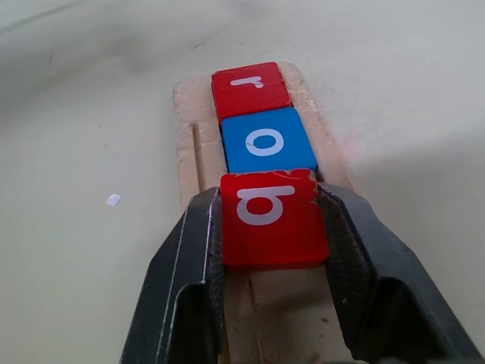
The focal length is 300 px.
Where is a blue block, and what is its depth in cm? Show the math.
Pixel: (267, 140)
Edges: (226, 150), (307, 138)
Span in the image = sqrt((307 - 226)^2 + (150 - 138)^2) = 82 px
Physical span: about 3.0 cm
Depth = focal length * physical span / span in the image = 300 * 3.0 / 82 = 11.0 cm
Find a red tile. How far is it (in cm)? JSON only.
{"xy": [273, 227], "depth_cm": 8.8}
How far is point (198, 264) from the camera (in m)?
0.063
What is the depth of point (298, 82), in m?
0.139
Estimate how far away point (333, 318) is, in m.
0.083
